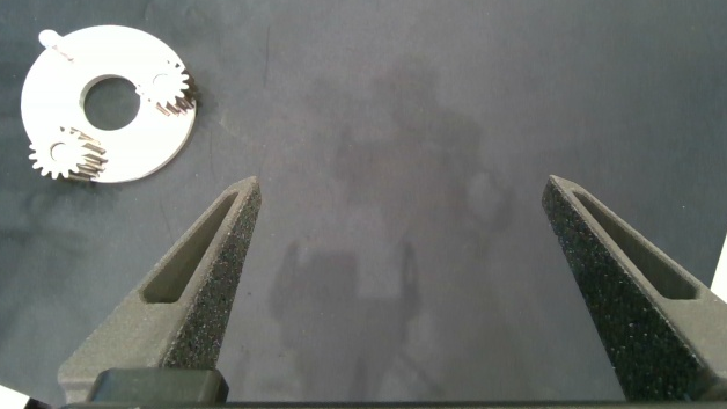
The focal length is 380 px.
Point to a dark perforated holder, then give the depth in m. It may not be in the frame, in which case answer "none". none
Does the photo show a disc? yes
